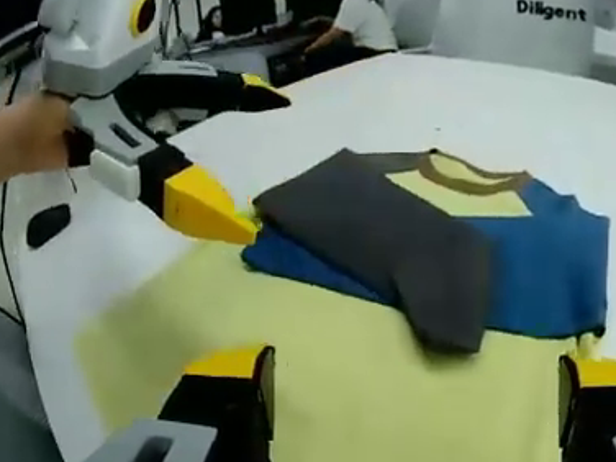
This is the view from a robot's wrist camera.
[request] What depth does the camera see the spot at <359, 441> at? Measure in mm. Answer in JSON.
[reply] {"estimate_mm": 166}
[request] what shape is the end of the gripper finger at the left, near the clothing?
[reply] a tapered wedge
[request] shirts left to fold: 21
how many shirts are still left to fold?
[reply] 21 shirts
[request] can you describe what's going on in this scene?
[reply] a shirt in dark grey, blue and pale yellow lies partly folded on a white table, with a grey and black gripper with yellow tips reaching in from the left. a hand is at the left edge, and two more yellow and black gripper fingers show at the bottom. someone in a white top is in the background.
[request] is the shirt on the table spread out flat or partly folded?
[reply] partly folded over
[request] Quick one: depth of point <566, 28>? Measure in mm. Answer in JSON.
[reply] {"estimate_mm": 1579}
